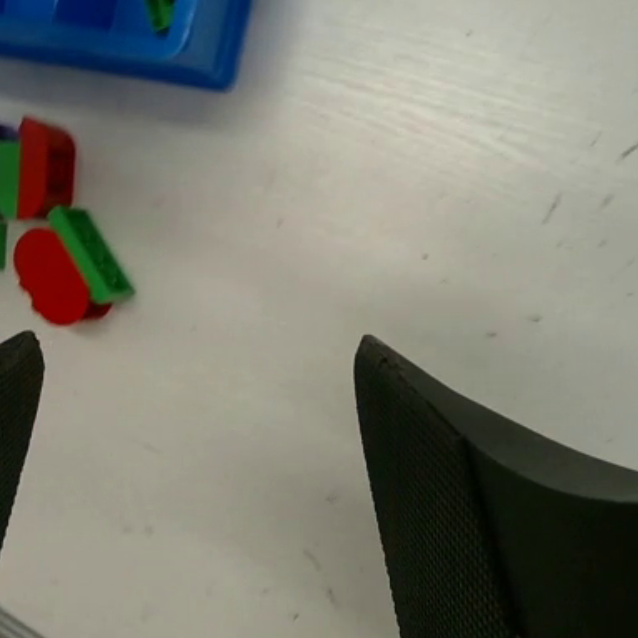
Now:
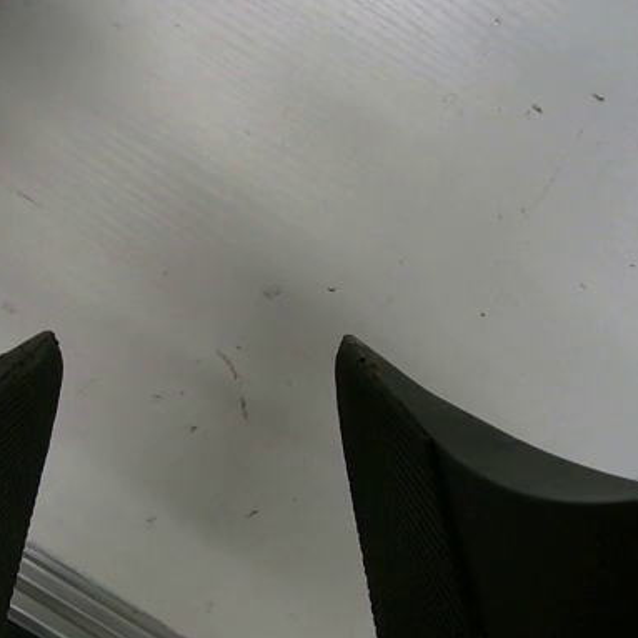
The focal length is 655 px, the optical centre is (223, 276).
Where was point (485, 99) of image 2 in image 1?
[451, 333]
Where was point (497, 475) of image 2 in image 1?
on the gripper
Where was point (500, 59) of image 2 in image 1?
[453, 304]
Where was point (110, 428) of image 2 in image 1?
[232, 622]
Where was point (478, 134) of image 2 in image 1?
[453, 358]
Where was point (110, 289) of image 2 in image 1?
[216, 508]
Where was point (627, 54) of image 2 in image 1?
[545, 285]
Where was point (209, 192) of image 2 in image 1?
[272, 428]
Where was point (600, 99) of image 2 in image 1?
[536, 319]
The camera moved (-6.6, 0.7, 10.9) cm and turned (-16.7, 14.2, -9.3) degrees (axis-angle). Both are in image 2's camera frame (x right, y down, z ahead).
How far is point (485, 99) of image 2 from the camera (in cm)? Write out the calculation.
In image 1: (451, 333)
Lens distortion: small
Corrected for the turn = (451, 333) rotated by (16.7, -14.2, 9.3) degrees = (285, 164)
Parallax in x = 285 - 485 = -200 px
Pixels from centre = 285 - 223 = 62 px
Depth = (focal length * move right - pixels from centre * move ahead) / parallax = (655 * (-6.6) - 62 * 10.9) / (-200) = (-4323 - 675.8) / (-200) = -4998.8 / (-200) = 25.0 cm
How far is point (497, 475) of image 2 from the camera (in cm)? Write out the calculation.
In image 1: it moves with the camera, so can't triangulate
Depth ~ 7.2 cm
